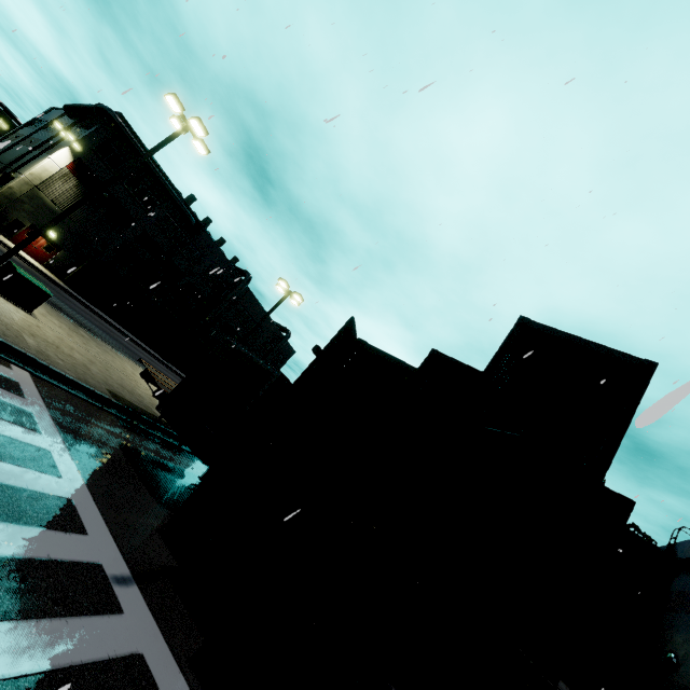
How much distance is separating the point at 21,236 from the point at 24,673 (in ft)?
131

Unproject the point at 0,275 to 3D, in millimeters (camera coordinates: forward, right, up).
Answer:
(12391, -12371, 2497)

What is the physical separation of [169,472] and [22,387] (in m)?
4.27

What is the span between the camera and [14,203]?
29.4 m

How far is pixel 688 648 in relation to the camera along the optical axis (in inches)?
510

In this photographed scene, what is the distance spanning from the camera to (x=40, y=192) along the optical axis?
99.4ft

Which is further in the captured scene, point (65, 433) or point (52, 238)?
point (52, 238)

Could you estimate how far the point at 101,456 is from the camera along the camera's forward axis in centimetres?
784

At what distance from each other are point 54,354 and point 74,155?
99.2 feet

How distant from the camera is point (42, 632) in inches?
135

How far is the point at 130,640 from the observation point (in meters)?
4.11

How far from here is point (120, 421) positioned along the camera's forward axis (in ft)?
36.0

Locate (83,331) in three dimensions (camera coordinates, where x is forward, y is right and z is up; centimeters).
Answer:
(1831, -1388, 72)

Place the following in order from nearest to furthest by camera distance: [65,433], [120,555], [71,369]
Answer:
[120,555], [65,433], [71,369]

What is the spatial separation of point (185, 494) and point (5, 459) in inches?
199

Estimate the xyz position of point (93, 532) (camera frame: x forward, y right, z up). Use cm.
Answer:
(532, -388, -288)

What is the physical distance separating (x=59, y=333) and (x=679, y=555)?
2954 centimetres

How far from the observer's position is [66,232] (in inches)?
1287

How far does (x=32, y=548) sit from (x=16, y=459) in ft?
6.48

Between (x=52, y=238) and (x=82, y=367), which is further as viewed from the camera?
(x=52, y=238)

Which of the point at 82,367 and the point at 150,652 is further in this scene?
the point at 82,367

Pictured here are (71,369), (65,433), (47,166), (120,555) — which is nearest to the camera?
(120,555)

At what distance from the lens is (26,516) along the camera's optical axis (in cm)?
459
